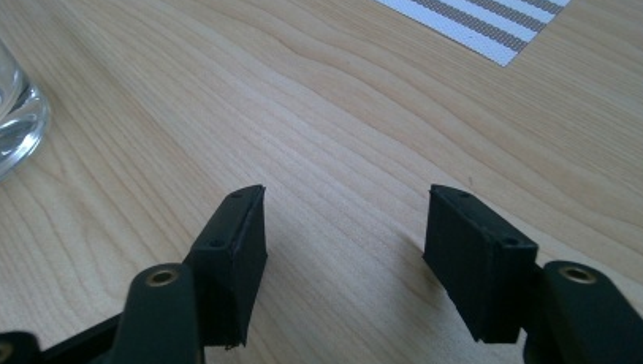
> Would you say the spot at <37, 128> sits under 2.3 in away from the camera?
no
> Does the spot at <45, 192> lie beyond 2 in of the camera?
yes
> What's the z-distance of the spot at <517, 301> from the camera? A rough figure will do.
3 in
